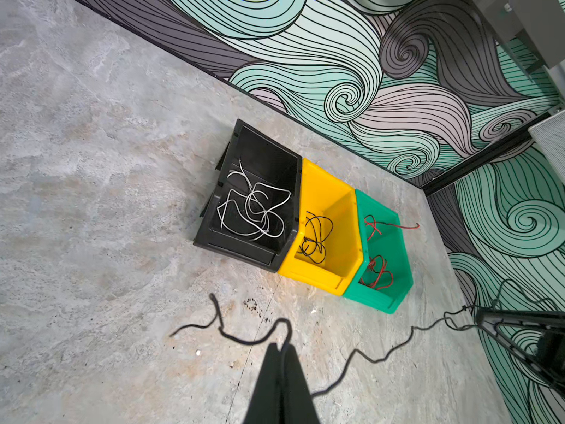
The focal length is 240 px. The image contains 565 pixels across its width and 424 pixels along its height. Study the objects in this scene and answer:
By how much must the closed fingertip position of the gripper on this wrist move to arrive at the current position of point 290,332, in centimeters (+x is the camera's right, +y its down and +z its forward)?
(1.4, 10.8, 24.4)

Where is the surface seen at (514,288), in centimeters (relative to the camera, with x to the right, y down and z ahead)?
(60.7, 18.6, 63.1)

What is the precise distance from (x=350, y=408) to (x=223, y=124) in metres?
0.480

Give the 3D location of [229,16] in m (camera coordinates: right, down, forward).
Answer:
(-0.103, -0.348, 0.460)

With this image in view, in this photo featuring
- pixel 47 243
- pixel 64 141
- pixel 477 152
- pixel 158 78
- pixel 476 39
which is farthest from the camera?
pixel 477 152

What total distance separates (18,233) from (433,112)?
833mm

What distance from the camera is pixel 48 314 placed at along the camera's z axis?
0.701 feet

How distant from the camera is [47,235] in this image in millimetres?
239

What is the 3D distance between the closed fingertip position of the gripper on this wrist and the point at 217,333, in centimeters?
22.3

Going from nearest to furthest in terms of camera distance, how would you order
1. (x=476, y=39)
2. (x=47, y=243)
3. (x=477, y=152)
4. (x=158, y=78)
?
(x=47, y=243) → (x=158, y=78) → (x=476, y=39) → (x=477, y=152)

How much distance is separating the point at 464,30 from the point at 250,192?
0.540 m

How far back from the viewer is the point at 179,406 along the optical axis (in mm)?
235

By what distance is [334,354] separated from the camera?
1.178 ft

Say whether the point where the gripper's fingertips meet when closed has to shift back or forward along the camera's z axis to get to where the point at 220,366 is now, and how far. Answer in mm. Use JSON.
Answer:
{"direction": "forward", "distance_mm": 178}

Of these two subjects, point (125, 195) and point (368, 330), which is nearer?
point (125, 195)

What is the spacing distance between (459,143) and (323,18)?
21.46 inches

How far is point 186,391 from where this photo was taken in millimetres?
243

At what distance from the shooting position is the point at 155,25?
1.512 ft

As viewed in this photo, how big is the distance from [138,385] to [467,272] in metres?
0.858

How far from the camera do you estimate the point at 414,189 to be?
803 millimetres

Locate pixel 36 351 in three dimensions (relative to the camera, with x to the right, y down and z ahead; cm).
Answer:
(-21.6, 11.4, 20.0)

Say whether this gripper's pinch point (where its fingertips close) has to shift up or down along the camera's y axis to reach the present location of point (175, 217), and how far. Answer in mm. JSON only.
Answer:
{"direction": "up", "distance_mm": 46}

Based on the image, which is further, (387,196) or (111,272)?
(387,196)

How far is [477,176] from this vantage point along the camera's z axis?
765mm

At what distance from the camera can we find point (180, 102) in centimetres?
41.9

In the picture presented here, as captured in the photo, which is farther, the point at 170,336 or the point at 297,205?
the point at 297,205

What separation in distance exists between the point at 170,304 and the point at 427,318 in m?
0.532
